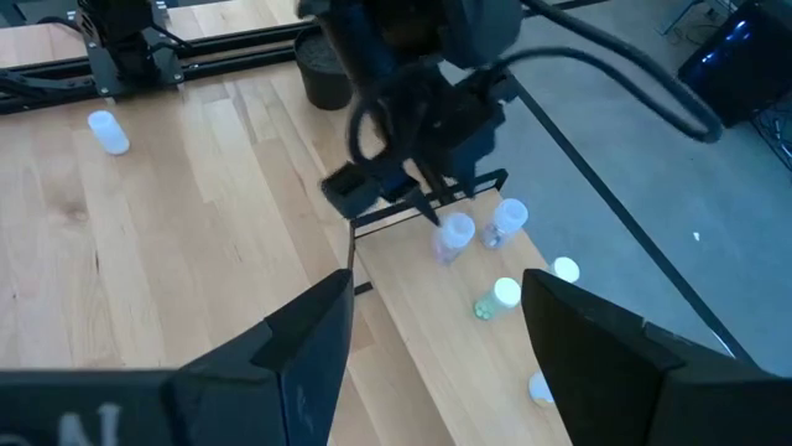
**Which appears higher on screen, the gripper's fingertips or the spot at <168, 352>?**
The gripper's fingertips are higher in the image.

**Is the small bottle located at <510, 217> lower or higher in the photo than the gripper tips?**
In the photo, the small bottle located at <510, 217> appears higher than the gripper tips.

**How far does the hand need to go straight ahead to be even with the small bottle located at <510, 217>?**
I'd say 297 millimetres.

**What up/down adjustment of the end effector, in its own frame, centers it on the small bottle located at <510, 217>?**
Move 87 millimetres down.

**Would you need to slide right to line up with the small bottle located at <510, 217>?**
Yep.

